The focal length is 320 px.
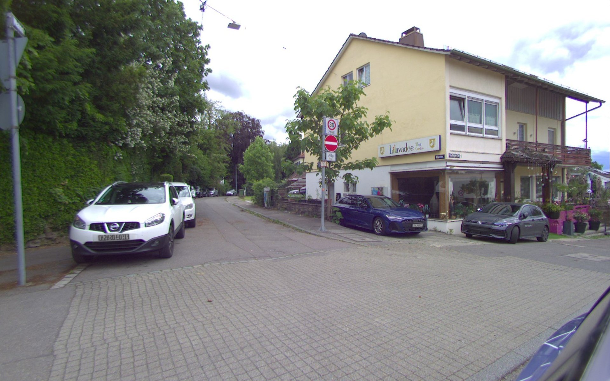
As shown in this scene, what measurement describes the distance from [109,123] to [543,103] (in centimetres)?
2356

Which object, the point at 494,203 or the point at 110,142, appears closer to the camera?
the point at 110,142

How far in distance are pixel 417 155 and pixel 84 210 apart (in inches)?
492

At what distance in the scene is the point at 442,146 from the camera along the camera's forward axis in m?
13.0

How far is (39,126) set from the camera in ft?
24.5

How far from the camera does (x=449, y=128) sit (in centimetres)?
1281

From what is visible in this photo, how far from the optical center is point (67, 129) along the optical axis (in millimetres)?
7979

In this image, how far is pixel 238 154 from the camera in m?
78.0

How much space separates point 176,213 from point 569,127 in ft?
84.3

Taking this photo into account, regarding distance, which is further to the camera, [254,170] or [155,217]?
[254,170]

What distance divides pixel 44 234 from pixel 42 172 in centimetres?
150

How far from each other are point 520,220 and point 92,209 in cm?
1284

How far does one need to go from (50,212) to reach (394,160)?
521 inches

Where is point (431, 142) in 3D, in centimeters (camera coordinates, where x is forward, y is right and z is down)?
(1325, 549, -179)

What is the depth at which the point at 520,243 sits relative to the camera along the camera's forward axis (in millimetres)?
10764

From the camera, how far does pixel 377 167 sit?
16.4m

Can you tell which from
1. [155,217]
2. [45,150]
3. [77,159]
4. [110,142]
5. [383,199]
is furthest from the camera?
[383,199]

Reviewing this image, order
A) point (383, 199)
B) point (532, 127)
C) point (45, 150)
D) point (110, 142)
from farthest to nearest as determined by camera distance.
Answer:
point (532, 127)
point (383, 199)
point (110, 142)
point (45, 150)

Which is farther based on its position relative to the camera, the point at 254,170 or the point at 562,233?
the point at 254,170

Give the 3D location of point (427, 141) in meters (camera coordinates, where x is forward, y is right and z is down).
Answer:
(13.41, 5.38, -1.84)

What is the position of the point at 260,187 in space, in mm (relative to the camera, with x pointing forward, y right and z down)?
(22626, -2913, 28)

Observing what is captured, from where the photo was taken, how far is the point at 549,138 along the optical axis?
2019 cm

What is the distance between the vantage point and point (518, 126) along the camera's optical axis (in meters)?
18.4
